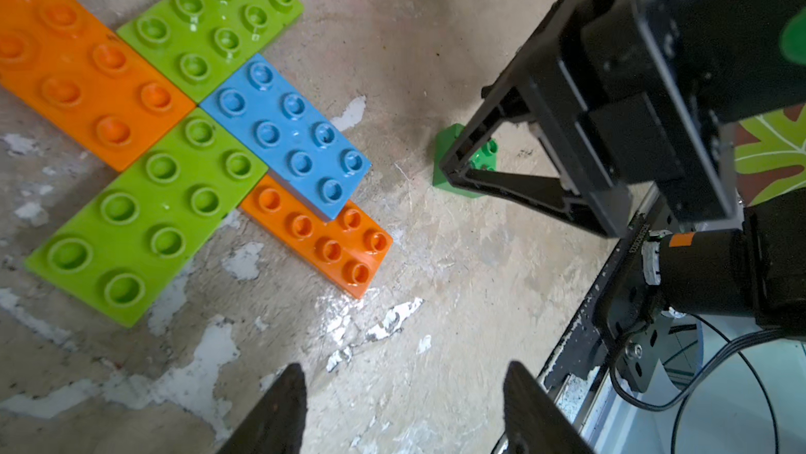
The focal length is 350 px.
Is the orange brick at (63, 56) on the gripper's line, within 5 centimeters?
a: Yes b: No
b: No
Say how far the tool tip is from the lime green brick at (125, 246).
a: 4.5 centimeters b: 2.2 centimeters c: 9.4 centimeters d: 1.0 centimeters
c: 9.4 centimeters
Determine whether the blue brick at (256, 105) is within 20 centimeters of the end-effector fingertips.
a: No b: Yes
b: Yes
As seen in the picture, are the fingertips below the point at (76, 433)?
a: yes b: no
b: no
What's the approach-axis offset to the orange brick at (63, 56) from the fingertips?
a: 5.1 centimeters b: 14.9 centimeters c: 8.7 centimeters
a: 5.1 centimeters
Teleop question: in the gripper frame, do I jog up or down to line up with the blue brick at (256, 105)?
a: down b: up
b: up
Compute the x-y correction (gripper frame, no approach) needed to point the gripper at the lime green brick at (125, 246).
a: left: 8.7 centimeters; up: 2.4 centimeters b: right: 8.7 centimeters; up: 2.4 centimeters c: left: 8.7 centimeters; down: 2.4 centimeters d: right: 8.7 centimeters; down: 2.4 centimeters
a: left: 8.7 centimeters; up: 2.4 centimeters
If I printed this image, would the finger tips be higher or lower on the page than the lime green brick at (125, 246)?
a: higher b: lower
b: lower
